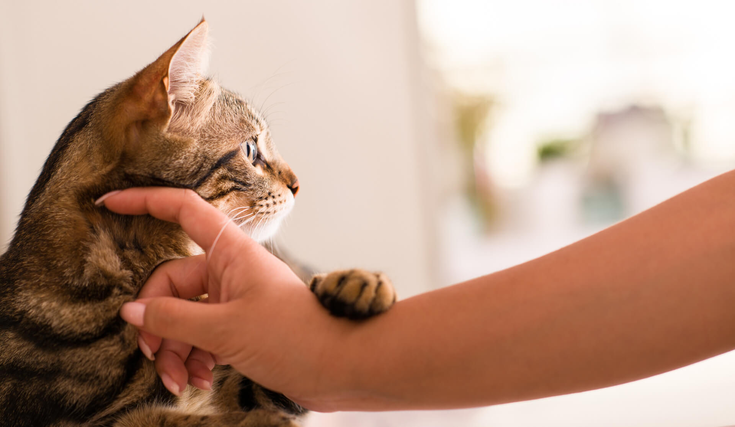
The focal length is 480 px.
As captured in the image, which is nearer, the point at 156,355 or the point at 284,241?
the point at 156,355

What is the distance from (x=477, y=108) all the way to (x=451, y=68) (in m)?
0.21

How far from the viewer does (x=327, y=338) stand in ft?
1.55

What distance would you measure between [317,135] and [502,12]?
981 mm

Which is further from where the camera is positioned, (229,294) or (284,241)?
(284,241)

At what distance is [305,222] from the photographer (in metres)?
1.86

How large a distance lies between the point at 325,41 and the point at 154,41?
0.61m

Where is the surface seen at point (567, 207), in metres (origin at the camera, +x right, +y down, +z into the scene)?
(0.91, -0.03, 2.18)

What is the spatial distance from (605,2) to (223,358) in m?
2.22

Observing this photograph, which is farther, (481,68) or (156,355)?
(481,68)

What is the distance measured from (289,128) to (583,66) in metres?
1.31

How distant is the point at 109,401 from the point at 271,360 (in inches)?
9.7

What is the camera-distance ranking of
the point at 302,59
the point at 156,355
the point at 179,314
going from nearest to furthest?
the point at 179,314, the point at 156,355, the point at 302,59

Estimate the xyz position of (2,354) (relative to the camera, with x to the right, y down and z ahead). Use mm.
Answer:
(-441, 170, 577)

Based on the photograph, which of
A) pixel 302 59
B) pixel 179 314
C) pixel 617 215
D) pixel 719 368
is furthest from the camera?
pixel 617 215

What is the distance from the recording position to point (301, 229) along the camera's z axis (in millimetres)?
1860

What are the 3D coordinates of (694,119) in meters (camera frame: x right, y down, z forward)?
(1.46, -0.42, 2.14)

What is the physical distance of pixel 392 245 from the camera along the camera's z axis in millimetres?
1958

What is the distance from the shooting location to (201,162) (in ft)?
2.22

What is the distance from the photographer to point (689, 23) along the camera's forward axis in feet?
6.81

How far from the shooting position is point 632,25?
81.4 inches

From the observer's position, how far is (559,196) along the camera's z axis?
218 cm

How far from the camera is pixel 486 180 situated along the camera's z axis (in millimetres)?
2156
